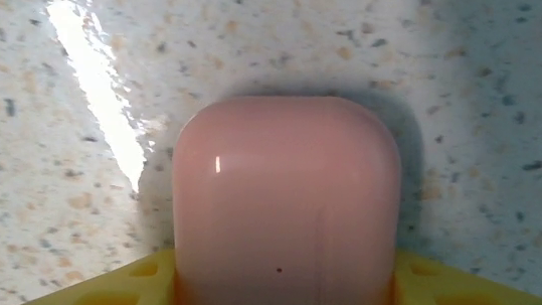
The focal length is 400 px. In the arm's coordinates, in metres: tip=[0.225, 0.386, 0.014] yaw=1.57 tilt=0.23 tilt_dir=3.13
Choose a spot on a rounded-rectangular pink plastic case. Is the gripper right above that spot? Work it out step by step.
Rounded-rectangular pink plastic case: at (287, 231)
Going straight down, the gripper lands at: (283, 271)
Error right in the picture ≈ 0.000 m
Error up in the picture ≈ 0.020 m
Picture right, in the arm's axes = (cos(yaw), sin(yaw)) = (cos(1.57), sin(1.57)) = (0.001, 1.000)
Picture up, in the arm's axes = (-sin(yaw), cos(yaw)) = (-1.000, 0.001)
Move = error right · picture right + error up · picture up = 0.000 · (0.001, 1.000) + 0.020 · (-1.000, 0.001) = (-0.020, 0.000) m
Goal = tip + move = (0.225, 0.386) + (-0.020, 0.000) = (0.205, 0.386) m
Length of the move = √((-0.020)² + 0.000²) = 0.02000 m
Lined up (within 0.02 m)? 0.02000 ≥ 0.02, so no
